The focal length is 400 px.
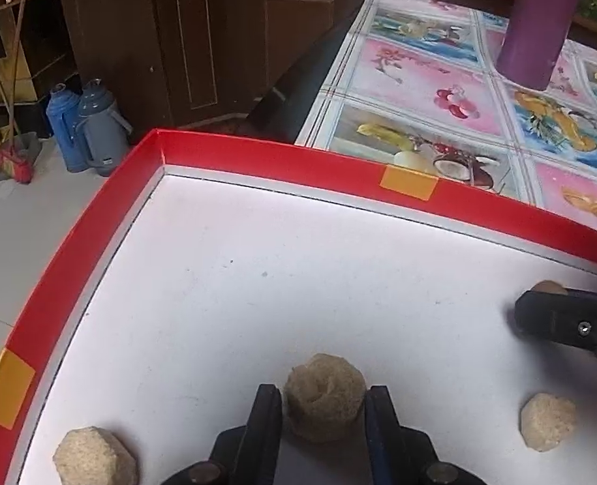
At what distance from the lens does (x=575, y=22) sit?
88.3 centimetres

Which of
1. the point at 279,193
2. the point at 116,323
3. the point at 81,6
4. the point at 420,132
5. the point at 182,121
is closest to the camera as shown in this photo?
the point at 116,323

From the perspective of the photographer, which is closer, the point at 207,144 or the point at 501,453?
the point at 501,453

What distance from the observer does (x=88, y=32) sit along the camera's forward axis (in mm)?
1182

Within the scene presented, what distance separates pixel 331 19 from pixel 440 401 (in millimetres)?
1295

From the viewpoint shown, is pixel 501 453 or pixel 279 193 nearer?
pixel 501 453

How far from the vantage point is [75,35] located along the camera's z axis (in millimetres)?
1197

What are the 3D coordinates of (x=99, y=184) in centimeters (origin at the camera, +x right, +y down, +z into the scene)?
(-76.7, -24.0, 141.4)

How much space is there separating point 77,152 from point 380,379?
1602 mm

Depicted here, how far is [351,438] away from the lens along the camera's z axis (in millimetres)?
121

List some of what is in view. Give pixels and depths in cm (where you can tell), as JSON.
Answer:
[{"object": "brown fruit", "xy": [549, 287]}, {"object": "red-rimmed white tray", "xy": [458, 201], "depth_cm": 18.0}]

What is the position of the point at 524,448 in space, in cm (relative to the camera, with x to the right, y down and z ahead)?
(8.5, 7.6, 11.9)

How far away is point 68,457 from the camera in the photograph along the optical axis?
94 millimetres

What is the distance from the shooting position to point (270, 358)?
0.458 feet

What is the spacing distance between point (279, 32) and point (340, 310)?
1.326 metres

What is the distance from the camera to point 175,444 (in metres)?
0.116

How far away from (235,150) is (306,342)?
98mm

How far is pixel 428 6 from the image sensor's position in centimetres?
47.4
